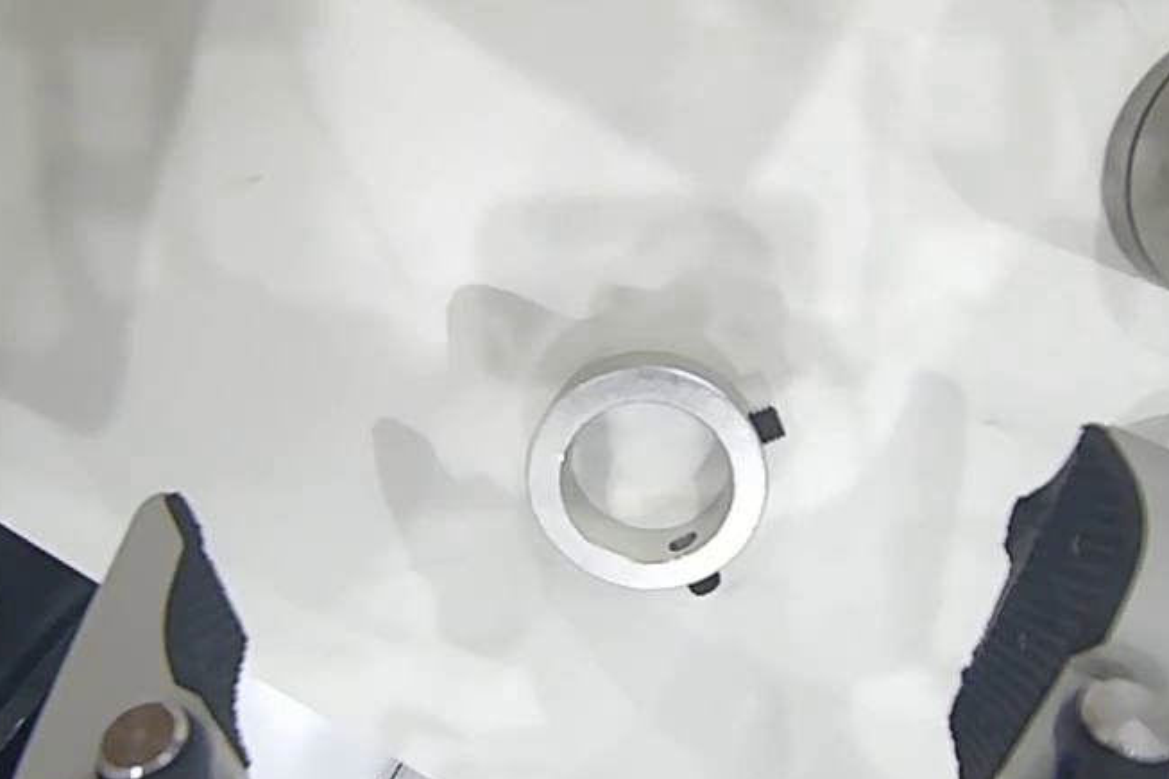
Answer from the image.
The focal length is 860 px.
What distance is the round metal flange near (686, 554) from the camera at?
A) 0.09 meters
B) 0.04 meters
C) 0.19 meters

C) 0.19 meters

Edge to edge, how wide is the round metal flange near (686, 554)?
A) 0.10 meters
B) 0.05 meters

B) 0.05 meters

